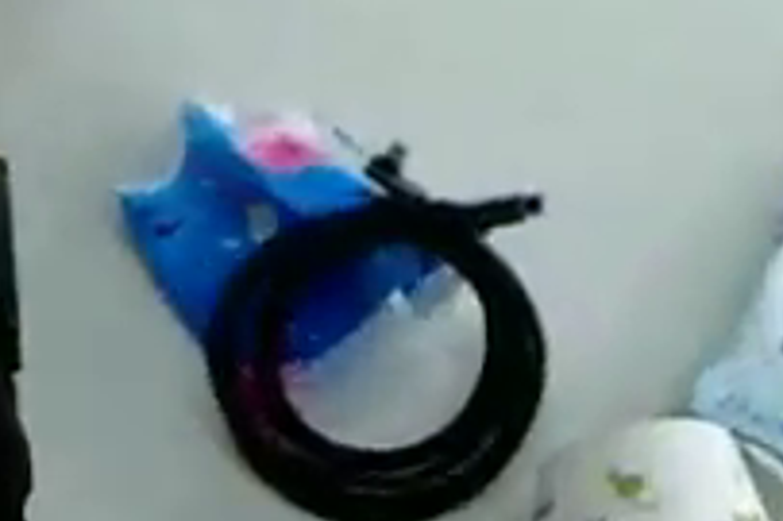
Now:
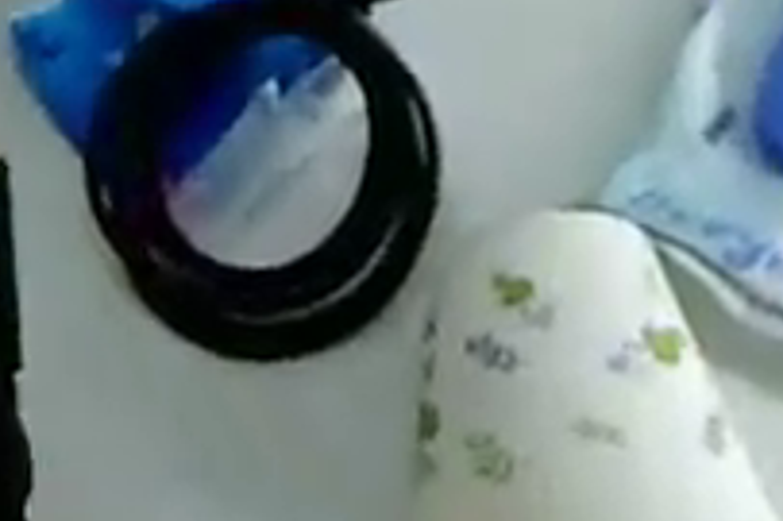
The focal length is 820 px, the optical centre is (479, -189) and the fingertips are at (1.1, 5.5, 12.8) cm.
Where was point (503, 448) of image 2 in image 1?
out of view
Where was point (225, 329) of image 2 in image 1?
[338, 500]
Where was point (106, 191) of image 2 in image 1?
[226, 375]
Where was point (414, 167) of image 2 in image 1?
[524, 373]
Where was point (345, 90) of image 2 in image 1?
[462, 300]
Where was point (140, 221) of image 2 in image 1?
[257, 402]
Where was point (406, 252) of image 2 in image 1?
[510, 442]
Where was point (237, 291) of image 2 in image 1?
[350, 468]
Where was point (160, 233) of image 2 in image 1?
[276, 414]
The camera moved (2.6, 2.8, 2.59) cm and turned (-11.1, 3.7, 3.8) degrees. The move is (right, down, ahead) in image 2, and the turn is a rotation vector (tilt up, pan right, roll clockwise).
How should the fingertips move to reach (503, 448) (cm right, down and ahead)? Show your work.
In image 1: out of view, so can't triangulate
Depth ≈ 10.6 cm
Right of the camera ≈ 0.4 cm
Down from the camera ≈ 10.6 cm
Offset = (right, down, depth) − fingertips = (0.4, 10.6, 10.6) − (1.1, 5.5, 12.8) = (-0.7, 5.1, -2.2) cm
Would closing now pinch that exact spot? no
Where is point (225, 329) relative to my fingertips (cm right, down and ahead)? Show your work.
In image 1: (338, 500)
Lens distortion: too large to triangulate
Depth ≈ 17.7 cm
Right of the camera ≈ -6.7 cm
Down from the camera ≈ 13.7 cm
Offset = (right, down, depth) − fingertips = (-6.7, 13.7, 17.7) − (1.1, 5.5, 12.8) = (-7.8, 8.2, 4.9) cm
Would closing now pinch that exact spot? no
